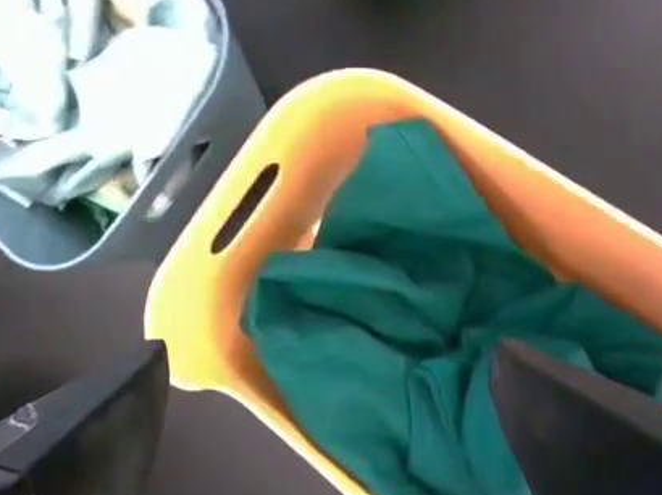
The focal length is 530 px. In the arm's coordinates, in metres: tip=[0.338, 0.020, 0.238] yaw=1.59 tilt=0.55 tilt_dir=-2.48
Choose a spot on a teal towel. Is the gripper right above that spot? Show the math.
Teal towel: at (399, 370)
Where the gripper would land: (436, 337)
Gap right in the image ≈ -0.019 m
Gap up in the image ≈ -0.018 m
Image right, in the arm's axes = (cos(yaw), sin(yaw)) = (cos(1.59), sin(1.59)) = (-0.019, 1.000)
Image up, in the arm's axes = (-sin(yaw), cos(yaw)) = (-1.000, -0.019)
Move = gap right × image right + gap up × image up = -0.019 × (-0.019, 1.000) + (-0.018) × (-1.000, -0.019) = (0.018, -0.019) m
Goal = tip + move = (0.338, 0.020) + (0.018, -0.019) = (0.356, 0.001) m
Distance to move = √(0.018² + (-0.019)²) = 0.026 m
Lined up (within 0.02 m)? 0.026 ≥ 0.02, so no
